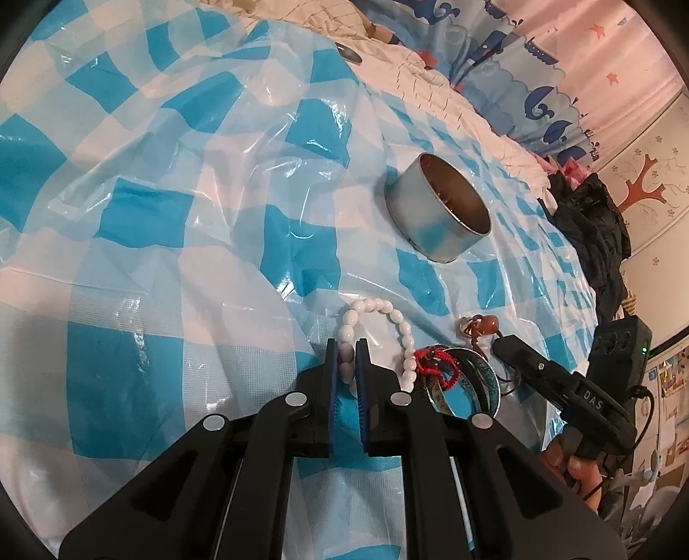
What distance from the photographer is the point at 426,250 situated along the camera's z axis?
22.2 centimetres

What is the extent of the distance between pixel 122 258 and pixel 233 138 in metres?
0.108

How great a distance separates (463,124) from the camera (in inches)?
24.42

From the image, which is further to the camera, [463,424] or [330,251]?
[330,251]

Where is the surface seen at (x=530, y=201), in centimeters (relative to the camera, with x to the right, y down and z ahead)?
(45.3, -19.1, 50.0)

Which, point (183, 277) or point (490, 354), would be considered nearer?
point (183, 277)

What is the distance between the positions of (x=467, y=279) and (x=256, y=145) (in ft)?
0.712

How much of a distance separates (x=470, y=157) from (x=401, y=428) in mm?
485

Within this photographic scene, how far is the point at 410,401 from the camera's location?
7.7 cm

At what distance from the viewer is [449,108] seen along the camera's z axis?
1.980 feet

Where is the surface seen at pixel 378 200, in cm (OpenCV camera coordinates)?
(3.2, -7.0, 22.5)

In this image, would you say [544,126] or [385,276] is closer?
[385,276]

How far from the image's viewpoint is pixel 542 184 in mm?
815

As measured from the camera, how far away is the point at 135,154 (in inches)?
4.27

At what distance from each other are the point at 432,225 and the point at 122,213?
21.8 centimetres

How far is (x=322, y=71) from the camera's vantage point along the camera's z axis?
0.685 feet

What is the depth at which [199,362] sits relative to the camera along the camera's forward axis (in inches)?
3.55
